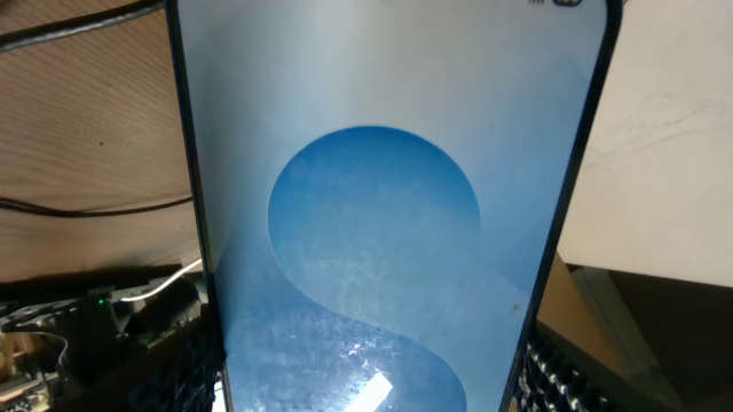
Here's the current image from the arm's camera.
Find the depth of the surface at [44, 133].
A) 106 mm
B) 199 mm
B

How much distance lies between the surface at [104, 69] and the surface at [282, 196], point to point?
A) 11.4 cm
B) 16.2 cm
B

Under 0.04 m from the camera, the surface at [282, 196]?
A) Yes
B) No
B

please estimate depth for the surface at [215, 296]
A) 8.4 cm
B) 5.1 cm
A

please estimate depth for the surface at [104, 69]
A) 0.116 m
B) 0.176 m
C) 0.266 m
B

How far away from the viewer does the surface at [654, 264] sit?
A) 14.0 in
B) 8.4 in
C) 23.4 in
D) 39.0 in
C

